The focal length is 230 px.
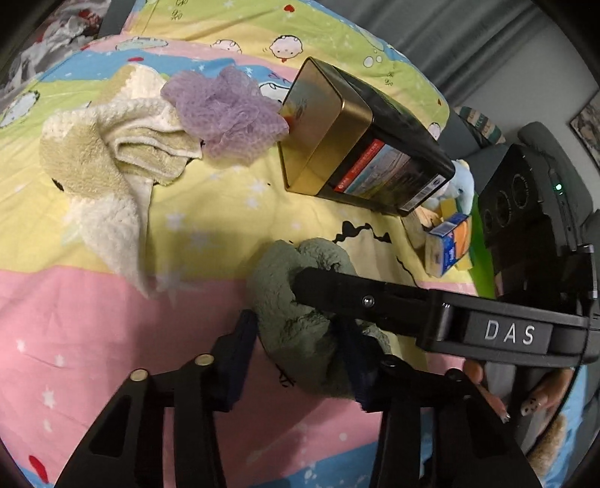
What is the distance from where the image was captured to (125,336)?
86 mm

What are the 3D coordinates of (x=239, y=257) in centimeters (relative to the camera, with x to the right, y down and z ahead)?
(-3.6, 0.0, 13.9)

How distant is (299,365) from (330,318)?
28 millimetres

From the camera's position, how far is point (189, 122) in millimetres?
125

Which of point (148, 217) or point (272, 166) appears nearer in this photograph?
point (148, 217)

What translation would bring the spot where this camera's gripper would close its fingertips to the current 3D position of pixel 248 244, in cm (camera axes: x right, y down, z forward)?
(-3.2, -4.3, 1.6)

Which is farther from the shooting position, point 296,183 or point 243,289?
point 296,183

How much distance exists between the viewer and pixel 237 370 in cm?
7.5

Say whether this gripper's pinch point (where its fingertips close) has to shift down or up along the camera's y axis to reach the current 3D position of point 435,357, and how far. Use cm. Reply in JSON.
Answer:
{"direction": "down", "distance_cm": 6.1}

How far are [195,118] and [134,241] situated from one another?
93 mm

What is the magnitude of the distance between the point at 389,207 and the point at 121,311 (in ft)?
0.785

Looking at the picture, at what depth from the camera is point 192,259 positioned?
0.124 m

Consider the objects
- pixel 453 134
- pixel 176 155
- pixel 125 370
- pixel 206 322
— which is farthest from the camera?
pixel 453 134

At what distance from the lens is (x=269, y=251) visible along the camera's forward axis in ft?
0.404

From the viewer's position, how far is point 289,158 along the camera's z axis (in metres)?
0.187

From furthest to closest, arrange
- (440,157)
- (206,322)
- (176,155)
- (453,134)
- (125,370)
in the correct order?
(453,134) > (440,157) > (176,155) > (206,322) > (125,370)

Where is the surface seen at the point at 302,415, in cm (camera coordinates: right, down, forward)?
(0.3, 8.5, 10.4)

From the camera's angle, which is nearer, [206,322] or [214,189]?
[206,322]

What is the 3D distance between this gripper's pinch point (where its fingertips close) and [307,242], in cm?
4.4

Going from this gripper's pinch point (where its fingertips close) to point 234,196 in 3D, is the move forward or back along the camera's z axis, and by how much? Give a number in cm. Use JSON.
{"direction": "forward", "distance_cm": 2.8}

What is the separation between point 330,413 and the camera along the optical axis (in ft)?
0.362

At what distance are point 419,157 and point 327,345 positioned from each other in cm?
16.2

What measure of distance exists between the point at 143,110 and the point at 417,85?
73.3 centimetres

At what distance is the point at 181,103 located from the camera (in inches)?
4.77

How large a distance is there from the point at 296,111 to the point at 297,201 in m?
0.088

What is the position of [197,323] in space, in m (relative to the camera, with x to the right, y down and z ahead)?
(-0.052, 0.035, 0.109)

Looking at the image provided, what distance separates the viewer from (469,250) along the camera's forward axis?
26.7cm
